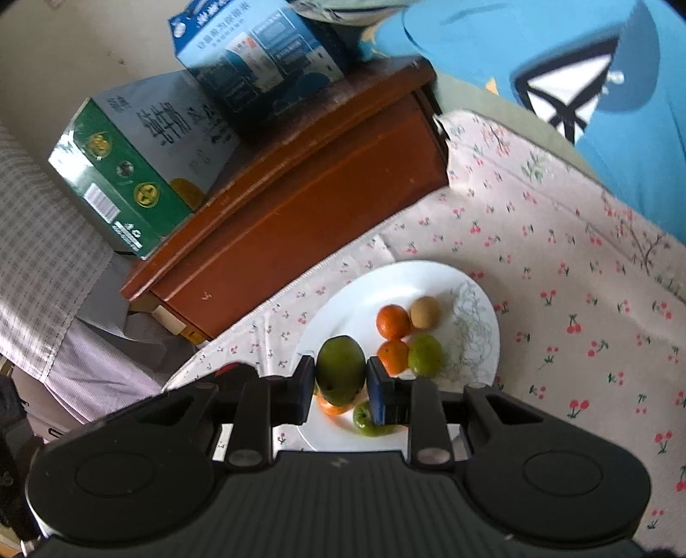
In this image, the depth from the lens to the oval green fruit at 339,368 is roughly 133 mm.
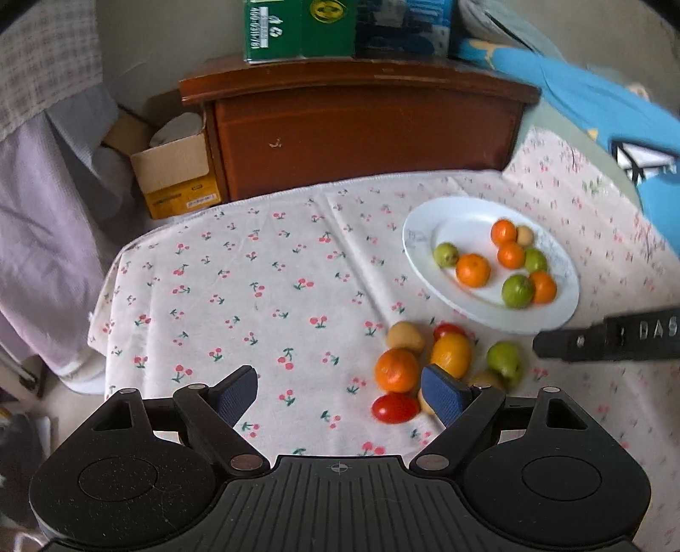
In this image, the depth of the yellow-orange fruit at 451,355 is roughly 203 mm.
